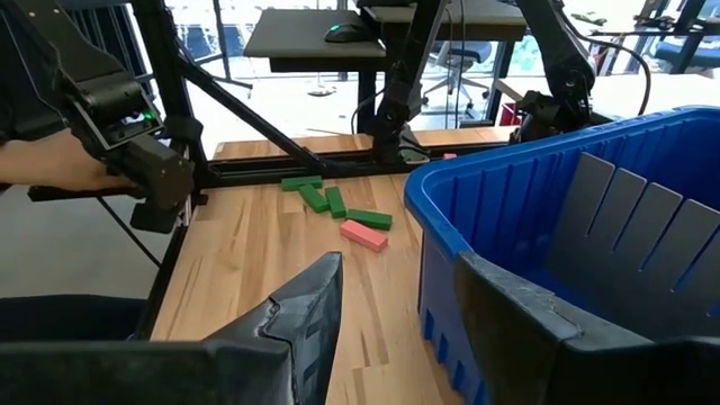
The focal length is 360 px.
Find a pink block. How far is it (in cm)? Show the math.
Pixel: (363, 235)
Edges: (342, 225), (386, 246)
Span in the image = sqrt((386 - 342)**2 + (246 - 225)**2) = 49 px
True span ~ 7.9 cm
Distance = focal length * true span / span in the image = 360 * 7.9 / 49 = 58.0 cm
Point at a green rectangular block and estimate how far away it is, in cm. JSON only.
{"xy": [290, 185], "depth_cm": 67.1}
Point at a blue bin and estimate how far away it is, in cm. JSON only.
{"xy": [484, 197], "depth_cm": 38.7}
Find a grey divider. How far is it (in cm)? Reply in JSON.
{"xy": [628, 242], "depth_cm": 39.1}
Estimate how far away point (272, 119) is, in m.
2.693
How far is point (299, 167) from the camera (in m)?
0.709
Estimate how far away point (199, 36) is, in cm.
314.8
